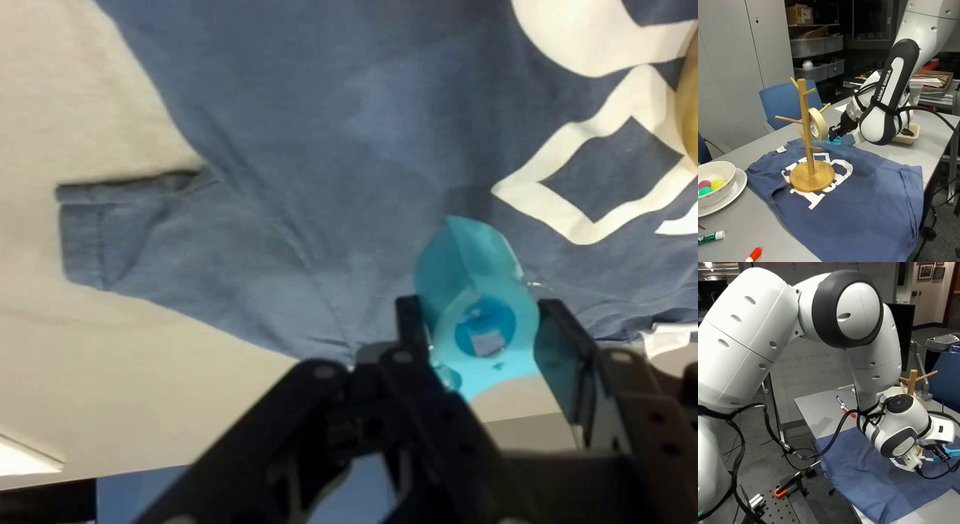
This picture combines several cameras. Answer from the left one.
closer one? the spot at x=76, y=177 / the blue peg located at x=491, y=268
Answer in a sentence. For the spot at x=76, y=177 versus the blue peg located at x=491, y=268, closer to the camera is the blue peg located at x=491, y=268.
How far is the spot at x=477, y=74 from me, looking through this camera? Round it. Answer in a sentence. From the viewpoint of this photo, the spot at x=477, y=74 is 18 cm away.
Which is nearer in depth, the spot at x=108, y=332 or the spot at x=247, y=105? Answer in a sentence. Of the spot at x=108, y=332 and the spot at x=247, y=105, the one in front from the camera's view is the spot at x=247, y=105.
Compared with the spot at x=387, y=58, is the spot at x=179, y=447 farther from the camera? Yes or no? yes
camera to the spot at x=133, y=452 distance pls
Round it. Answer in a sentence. The spot at x=133, y=452 has a depth from the camera of 53 cm.
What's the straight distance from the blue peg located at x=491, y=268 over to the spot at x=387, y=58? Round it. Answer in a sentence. The Euclidean distance from the blue peg located at x=491, y=268 to the spot at x=387, y=58 measures 8 cm.
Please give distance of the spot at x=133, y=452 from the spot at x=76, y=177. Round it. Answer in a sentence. Going straight from the spot at x=133, y=452 to the spot at x=76, y=177 covers 40 cm.
